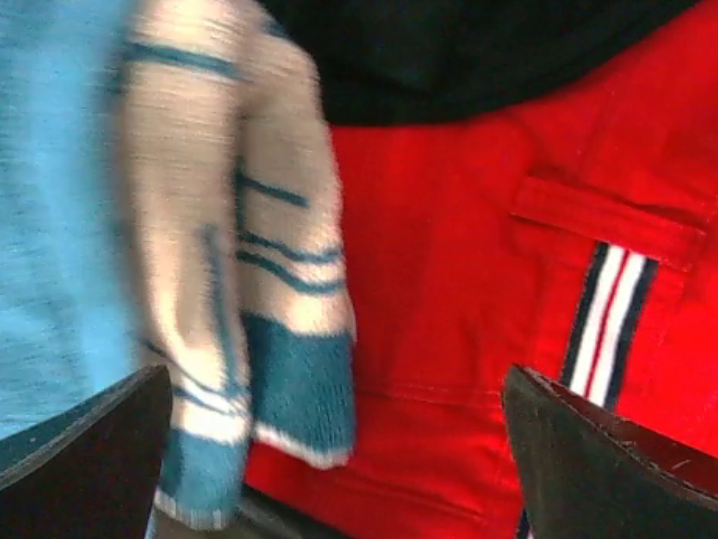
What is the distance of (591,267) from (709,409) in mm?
61

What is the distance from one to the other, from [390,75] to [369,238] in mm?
54

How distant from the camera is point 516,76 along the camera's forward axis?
188 mm

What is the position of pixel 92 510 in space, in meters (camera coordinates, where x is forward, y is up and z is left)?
(0.099, -0.040, 0.045)

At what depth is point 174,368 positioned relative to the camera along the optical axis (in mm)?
149

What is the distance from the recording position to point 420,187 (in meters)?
0.21

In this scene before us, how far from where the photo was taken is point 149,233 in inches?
5.20

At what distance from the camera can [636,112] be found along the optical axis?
182 mm

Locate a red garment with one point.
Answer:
(490, 212)

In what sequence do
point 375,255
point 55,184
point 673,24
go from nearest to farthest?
1. point 55,184
2. point 673,24
3. point 375,255

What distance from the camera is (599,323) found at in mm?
197

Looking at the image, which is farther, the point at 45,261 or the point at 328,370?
the point at 328,370

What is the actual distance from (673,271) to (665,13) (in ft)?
0.24

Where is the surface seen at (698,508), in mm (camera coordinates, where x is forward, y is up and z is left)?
(68, -27, -38)

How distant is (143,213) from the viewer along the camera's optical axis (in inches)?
5.14

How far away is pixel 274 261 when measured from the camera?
178 mm

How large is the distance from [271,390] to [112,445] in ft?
0.30

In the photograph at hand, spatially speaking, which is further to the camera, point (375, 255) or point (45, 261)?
point (375, 255)
